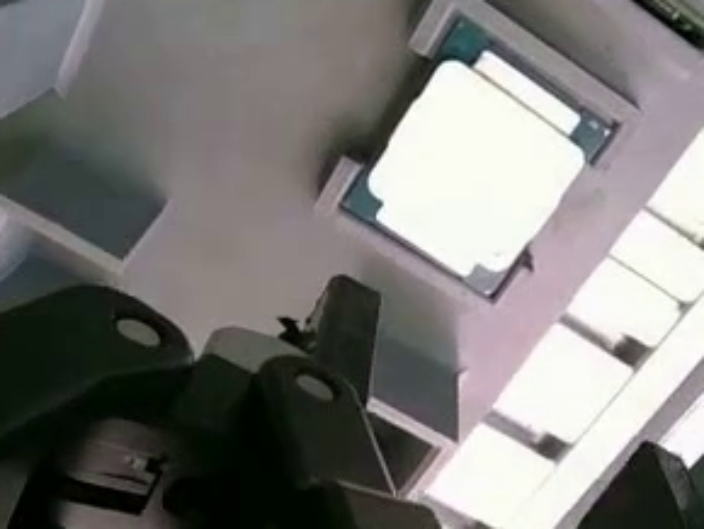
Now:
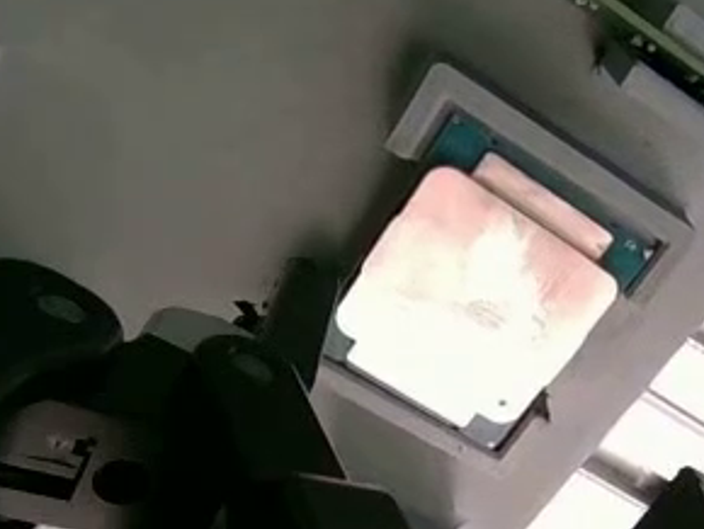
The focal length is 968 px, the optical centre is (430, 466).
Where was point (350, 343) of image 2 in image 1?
[379, 204]
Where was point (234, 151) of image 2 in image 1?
[290, 54]
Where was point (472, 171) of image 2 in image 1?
[472, 64]
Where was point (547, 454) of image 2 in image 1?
[532, 304]
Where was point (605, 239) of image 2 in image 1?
[574, 119]
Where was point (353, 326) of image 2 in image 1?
[381, 189]
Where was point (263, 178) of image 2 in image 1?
[311, 75]
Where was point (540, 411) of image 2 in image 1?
[526, 263]
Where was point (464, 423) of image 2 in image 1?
[467, 273]
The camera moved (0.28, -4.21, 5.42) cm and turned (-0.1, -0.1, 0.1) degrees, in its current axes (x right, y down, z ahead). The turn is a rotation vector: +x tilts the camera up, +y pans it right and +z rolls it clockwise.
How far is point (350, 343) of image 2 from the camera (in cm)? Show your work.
Match in image 1: (379, 204)
Lens distortion: small
Without the rotation = (379, 204) rotated by (0.1, 0.1, -0.1) degrees = (380, 202)
Shift in y = 202 - 343 = -141 px
Pixels from centre = 202 - 466 = -264 px
Depth = (focal length * move down - pixels from centre * move ahead) / shift = (968 * (-4.21) - (-264) * 5.42) / (-141) = (-4075.28 - (-1430.88)) / (-141) = -2644.4 / (-141) = 18.8 cm
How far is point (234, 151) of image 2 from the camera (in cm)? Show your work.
Match in image 1: (290, 54)
Lens distortion: small
Without the rotation = (290, 54) rotated by (0.1, 0.1, -0.1) degrees = (291, 52)
Shift in y = 52 - 151 = -99 px
Pixels from centre = 52 - 466 = -414 px
Depth = (focal length * move down - pixels from centre * move ahead) / shift = (968 * (-4.21) - (-414) * 5.42) / (-99) = (-4075.28 - (-2243.88)) / (-99) = -1831.4 / (-99) = 18.5 cm
